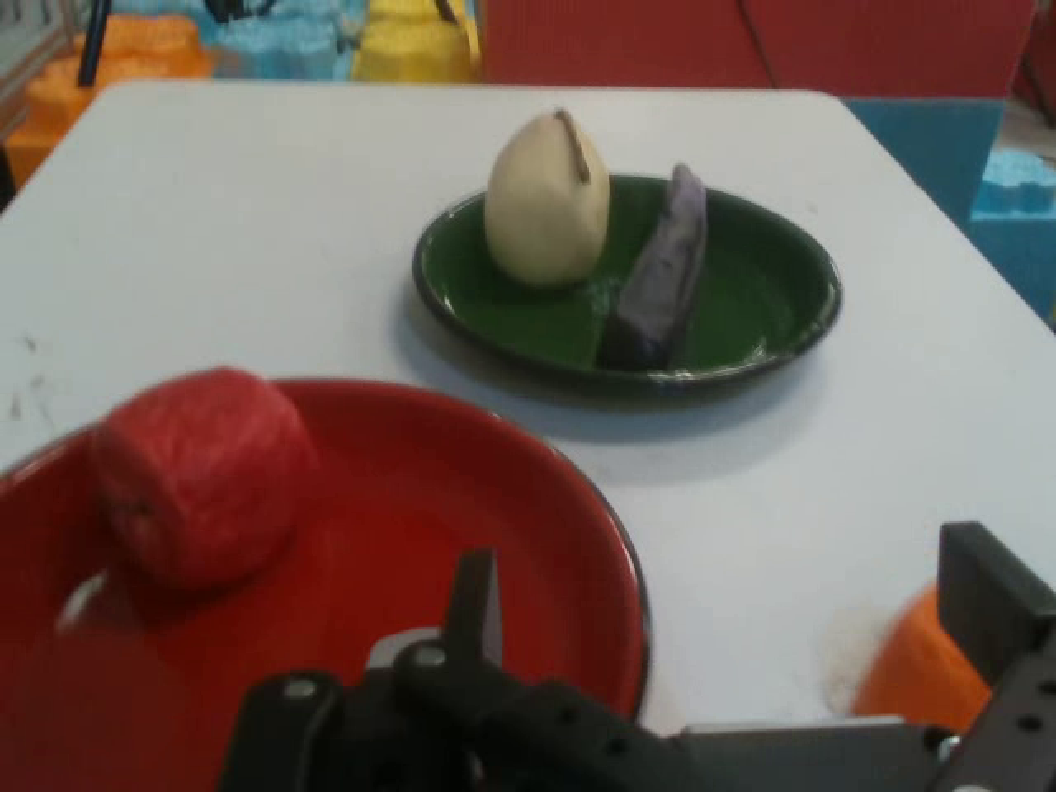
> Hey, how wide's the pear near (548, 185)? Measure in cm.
7 cm.
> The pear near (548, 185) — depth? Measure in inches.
20 in.
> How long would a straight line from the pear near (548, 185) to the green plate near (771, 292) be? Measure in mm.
140 mm.
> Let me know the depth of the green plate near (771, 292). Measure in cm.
55 cm.
